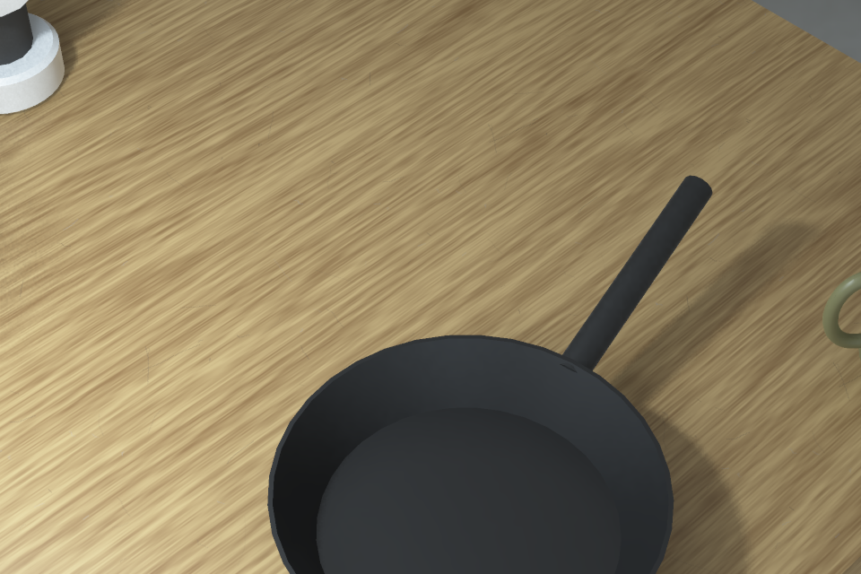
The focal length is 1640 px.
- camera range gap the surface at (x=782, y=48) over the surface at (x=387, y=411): 27 cm
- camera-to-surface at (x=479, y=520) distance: 100 cm
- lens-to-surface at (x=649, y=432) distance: 100 cm
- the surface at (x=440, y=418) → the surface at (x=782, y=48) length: 47 cm
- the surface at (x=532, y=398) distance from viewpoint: 105 cm
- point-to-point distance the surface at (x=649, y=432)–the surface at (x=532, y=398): 9 cm
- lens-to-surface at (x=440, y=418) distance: 106 cm
